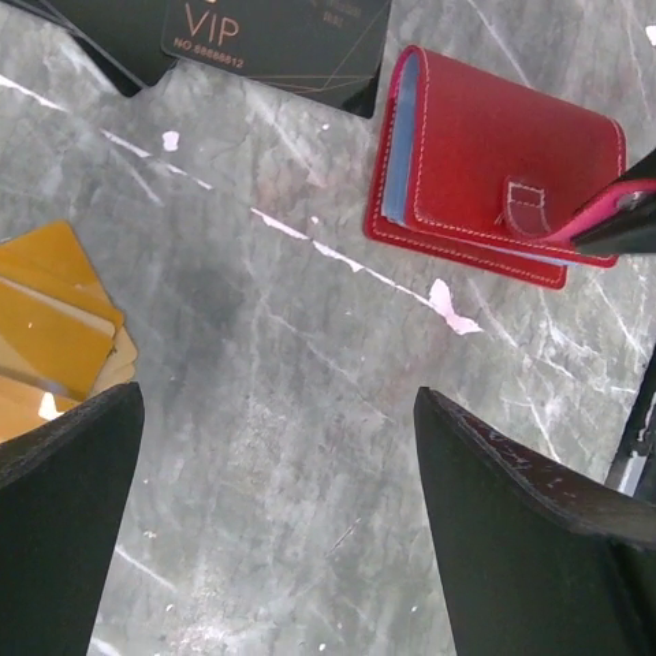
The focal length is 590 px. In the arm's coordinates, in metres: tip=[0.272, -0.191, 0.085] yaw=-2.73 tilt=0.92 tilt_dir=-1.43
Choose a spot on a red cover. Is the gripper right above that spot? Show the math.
Red cover: pixel (517, 153)
Where the gripper would land: (217, 374)
Error right in the picture ≈ 0.112 m
Error up in the picture ≈ 0.086 m
Picture right, in the arm's axes = (cos(yaw), sin(yaw)) = (cos(-2.73), sin(-2.73)) = (-0.916, -0.400)
Picture up, in the arm's axes = (-sin(yaw), cos(yaw)) = (0.400, -0.916)
Move = error right · picture right + error up · picture up = 0.112 · (-0.916, -0.400) + 0.086 · (0.400, -0.916) = (-0.068, -0.124) m
Target = tip + move = (0.272, -0.191) + (-0.068, -0.124) = (0.204, -0.315) m
Length of the move = √((-0.068)² + (-0.124)²) = 0.141 m
Lined up (within 0.02 m)? 0.141 ≥ 0.02, so no
